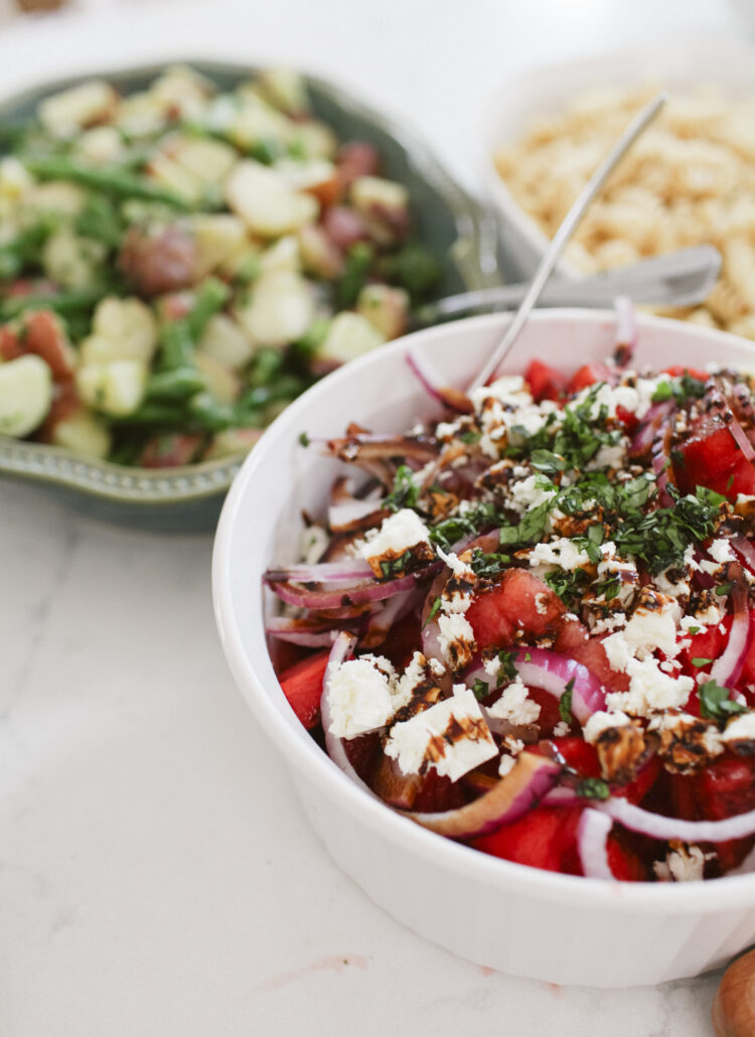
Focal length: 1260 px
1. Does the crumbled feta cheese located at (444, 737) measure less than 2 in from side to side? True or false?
True
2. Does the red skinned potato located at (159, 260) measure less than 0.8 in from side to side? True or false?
False
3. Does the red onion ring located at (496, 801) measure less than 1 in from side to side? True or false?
True
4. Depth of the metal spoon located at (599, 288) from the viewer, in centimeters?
57.4 cm
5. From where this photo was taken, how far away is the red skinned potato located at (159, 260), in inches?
24.8 in
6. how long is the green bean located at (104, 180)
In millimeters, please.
94 mm
